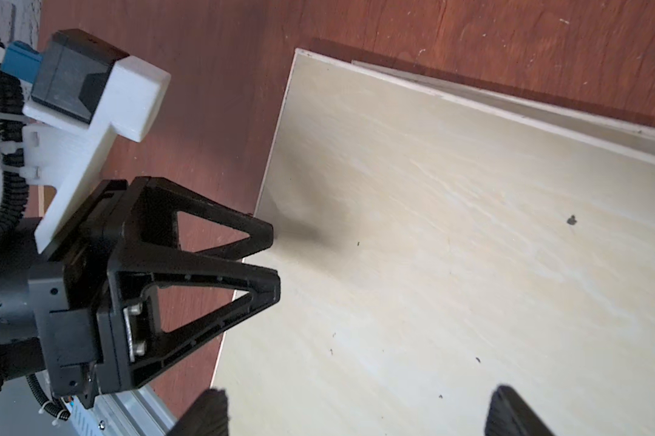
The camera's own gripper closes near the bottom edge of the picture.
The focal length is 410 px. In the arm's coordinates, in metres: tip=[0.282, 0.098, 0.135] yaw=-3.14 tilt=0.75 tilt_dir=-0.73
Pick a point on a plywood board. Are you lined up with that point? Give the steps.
Plywood board: at (553, 326)
Where the gripper would land, going straight down: (512, 296)
Gap right in the image ≈ 0.019 m
Gap up in the image ≈ -0.010 m
Image right, in the arm's axes = (cos(yaw), sin(yaw)) = (cos(-3.14), sin(-3.14)) = (-1.000, -0.002)
Image up, in the arm's axes = (-sin(yaw), cos(yaw)) = (0.002, -1.000)
Move = gap right × image right + gap up × image up = 0.019 × (-1.000, -0.002) + (-0.010) × (0.002, -1.000) = (-0.019, 0.010) m
New position = tip + move = (0.282, 0.098) + (-0.019, 0.010) = (0.263, 0.108) m
Distance to move = √((-0.019)² + 0.010²) = 0.021 m
Lined up (within 0.02 m)? 0.021 ≥ 0.02, so no
